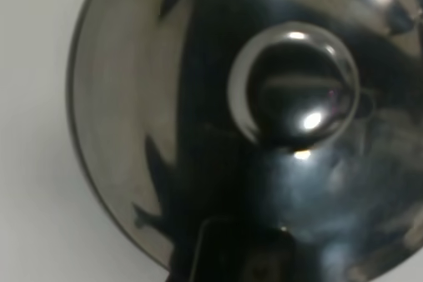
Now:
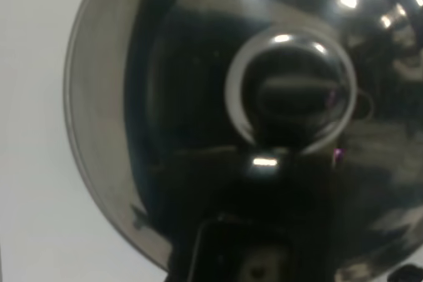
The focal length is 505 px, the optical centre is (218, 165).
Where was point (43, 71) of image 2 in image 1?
out of view
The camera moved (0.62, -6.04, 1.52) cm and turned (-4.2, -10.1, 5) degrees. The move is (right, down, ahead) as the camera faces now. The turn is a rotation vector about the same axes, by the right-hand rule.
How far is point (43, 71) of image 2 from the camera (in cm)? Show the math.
Match in image 1: out of view, so can't triangulate
Depth by eye ≈ 28.9 cm
